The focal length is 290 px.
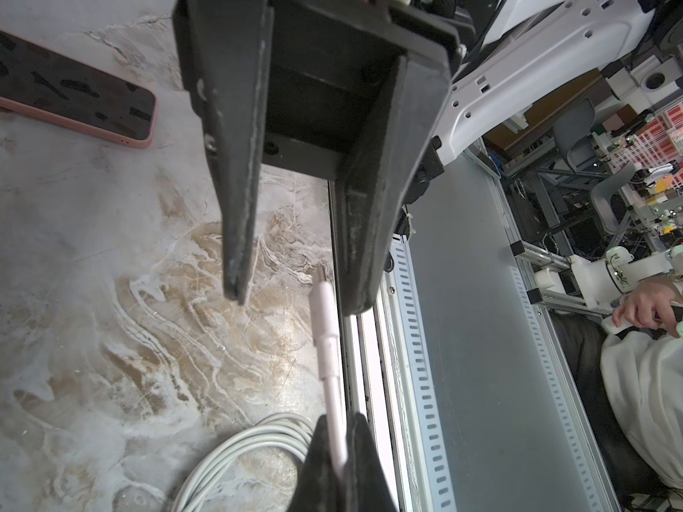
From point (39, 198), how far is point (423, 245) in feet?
1.57

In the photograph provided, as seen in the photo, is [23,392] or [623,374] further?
[623,374]

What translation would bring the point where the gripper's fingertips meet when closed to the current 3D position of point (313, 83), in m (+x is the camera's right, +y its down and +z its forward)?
(-0.011, -0.113, 0.015)

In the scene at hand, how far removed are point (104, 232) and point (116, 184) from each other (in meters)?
0.05

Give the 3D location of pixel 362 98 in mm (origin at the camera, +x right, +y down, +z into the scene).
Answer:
(8, -56, 112)

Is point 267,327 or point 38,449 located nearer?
point 38,449

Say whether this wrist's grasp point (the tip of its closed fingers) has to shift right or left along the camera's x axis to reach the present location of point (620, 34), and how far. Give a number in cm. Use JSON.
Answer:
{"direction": "right", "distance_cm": 24.3}

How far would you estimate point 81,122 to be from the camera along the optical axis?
0.28m

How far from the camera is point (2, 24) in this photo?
0.28 m

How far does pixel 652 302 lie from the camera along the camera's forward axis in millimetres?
644

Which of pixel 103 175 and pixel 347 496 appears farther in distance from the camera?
pixel 103 175

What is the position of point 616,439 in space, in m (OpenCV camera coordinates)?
(0.660, 0.411, 0.670)

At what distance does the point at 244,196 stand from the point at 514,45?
0.34m

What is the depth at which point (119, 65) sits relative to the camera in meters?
0.33

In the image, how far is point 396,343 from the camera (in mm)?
387

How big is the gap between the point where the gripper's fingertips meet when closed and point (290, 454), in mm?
215

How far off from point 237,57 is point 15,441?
0.27m

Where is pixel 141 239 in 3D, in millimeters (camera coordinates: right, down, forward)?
(-186, -14, 270)

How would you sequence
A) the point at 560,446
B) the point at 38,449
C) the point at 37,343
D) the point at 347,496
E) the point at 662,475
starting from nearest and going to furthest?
1. the point at 347,496
2. the point at 38,449
3. the point at 37,343
4. the point at 560,446
5. the point at 662,475

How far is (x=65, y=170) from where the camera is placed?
0.855 feet

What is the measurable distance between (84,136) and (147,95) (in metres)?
0.08

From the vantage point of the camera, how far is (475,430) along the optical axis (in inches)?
15.95

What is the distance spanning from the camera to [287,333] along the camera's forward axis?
0.31 metres

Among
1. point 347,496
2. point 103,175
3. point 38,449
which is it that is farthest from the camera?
point 103,175

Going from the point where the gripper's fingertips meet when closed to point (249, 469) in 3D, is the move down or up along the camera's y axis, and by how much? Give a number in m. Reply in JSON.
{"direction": "down", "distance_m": 0.119}

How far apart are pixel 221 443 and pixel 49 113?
0.31 m

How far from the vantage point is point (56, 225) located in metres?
0.24
